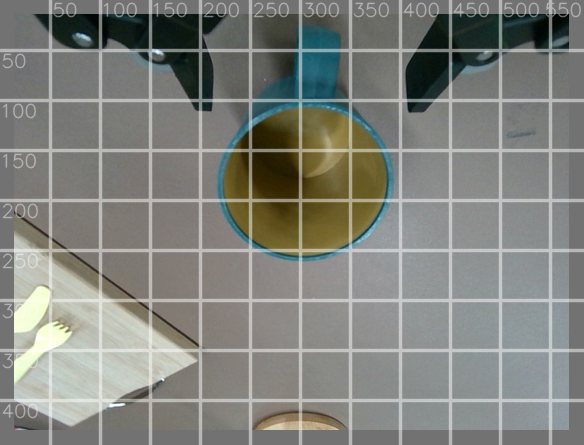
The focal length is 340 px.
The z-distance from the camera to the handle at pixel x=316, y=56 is 13.4cm.
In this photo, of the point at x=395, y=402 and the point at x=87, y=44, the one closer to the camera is the point at x=87, y=44.
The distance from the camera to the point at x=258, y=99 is 20.0cm.
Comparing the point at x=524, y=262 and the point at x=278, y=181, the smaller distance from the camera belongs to the point at x=278, y=181.
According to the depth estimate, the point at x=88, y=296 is 31.2cm from the camera.
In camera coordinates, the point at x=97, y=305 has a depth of 31.8cm.
